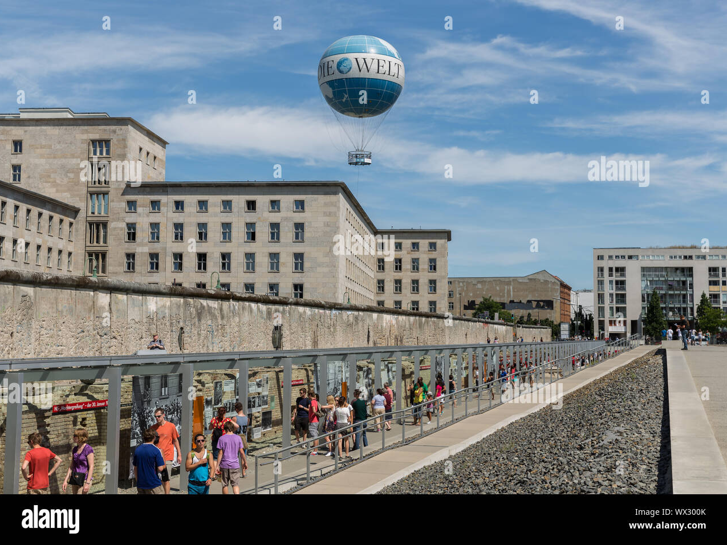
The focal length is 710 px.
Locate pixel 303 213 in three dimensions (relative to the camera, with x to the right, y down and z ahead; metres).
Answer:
(-6.57, -6.41, 77.50)

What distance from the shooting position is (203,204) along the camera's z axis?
254 feet

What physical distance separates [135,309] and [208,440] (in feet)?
19.4

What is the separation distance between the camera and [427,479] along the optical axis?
51.2ft

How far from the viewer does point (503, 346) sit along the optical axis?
39778 millimetres

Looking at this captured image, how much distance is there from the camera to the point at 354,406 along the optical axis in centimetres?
1889

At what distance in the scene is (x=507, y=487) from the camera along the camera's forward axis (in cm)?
1498

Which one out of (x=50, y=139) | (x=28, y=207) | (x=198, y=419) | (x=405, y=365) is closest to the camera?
(x=198, y=419)

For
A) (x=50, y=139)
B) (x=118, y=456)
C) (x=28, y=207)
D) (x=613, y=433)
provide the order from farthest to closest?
(x=50, y=139), (x=28, y=207), (x=613, y=433), (x=118, y=456)

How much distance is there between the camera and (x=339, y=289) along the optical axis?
78251mm

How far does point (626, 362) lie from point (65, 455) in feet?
141

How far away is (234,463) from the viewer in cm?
1241

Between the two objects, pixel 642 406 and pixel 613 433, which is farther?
pixel 642 406

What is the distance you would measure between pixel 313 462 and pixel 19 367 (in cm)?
848

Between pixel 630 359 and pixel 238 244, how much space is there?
42941 millimetres

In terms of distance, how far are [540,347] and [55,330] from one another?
38.3 metres

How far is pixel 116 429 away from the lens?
38.2 ft

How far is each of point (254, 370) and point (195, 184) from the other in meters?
62.5

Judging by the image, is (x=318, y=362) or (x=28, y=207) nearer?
(x=318, y=362)

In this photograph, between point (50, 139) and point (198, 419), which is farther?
point (50, 139)

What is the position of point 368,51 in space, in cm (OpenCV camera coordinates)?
(33, -1412, 4559)

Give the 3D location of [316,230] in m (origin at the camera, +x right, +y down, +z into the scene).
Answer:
(-5.06, -4.59, 77.13)

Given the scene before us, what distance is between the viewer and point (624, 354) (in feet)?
196
